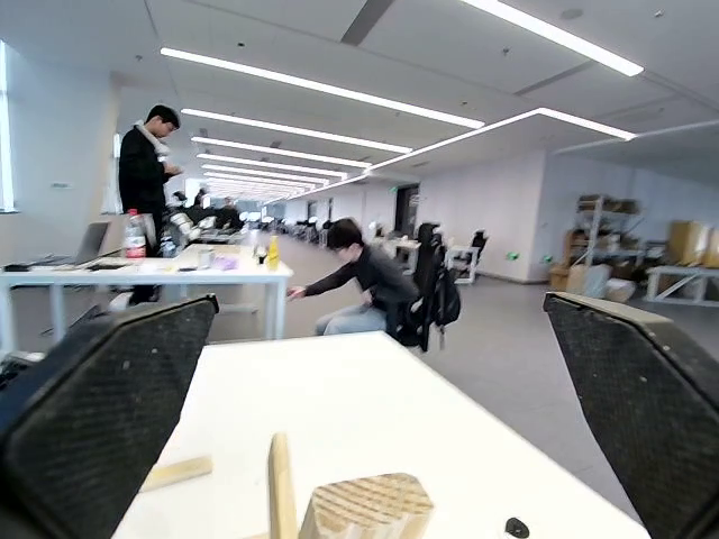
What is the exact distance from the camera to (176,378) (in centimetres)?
7.9

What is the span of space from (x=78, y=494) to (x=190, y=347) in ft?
0.123

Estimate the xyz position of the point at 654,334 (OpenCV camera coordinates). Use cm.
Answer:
(5.1, 0.9, 6.2)

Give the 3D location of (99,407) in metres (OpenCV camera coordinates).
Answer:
(-0.044, 0.020, 0.055)

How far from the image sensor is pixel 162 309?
74mm

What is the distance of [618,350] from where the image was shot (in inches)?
2.71

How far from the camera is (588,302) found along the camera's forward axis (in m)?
0.082

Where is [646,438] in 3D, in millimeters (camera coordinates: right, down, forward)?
(49, 28, 61)

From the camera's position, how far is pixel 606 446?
7.3 centimetres

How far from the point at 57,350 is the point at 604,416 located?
0.104 meters

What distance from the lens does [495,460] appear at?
1.634ft

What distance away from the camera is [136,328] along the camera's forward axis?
65mm

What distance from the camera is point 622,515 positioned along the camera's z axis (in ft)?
1.323

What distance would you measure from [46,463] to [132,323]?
1.02 inches

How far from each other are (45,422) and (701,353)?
0.329 ft

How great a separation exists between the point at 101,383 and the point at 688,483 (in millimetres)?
95

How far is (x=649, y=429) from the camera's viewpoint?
6.0cm
